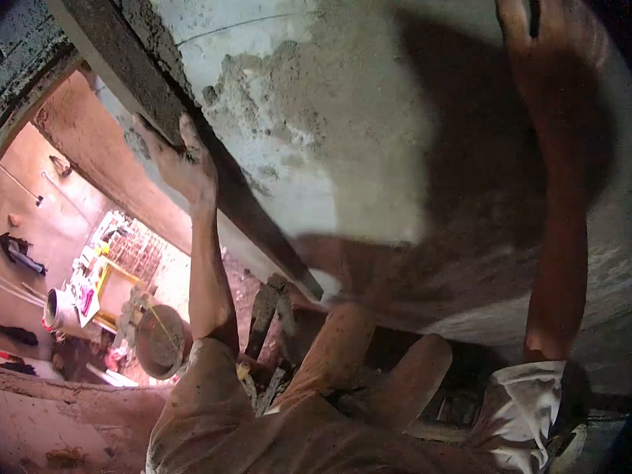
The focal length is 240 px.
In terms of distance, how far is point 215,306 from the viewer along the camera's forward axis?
0.33 meters

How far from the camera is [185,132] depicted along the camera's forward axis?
10.66 inches

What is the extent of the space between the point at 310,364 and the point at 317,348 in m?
0.05

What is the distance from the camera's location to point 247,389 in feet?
2.29

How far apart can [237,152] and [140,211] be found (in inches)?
59.41

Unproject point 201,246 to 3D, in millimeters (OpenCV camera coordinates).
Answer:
(-162, 14, 320)

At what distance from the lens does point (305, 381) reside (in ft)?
1.72

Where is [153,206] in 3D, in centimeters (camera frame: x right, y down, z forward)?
(-115.6, -22.4, 145.1)

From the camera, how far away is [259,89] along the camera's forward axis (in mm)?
242

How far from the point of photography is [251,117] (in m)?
0.28

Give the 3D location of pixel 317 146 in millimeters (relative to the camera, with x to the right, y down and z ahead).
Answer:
(3, -118, 304)

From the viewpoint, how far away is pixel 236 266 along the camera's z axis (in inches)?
95.21

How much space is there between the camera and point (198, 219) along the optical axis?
31.4 cm

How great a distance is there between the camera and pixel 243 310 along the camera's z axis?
2.35 meters
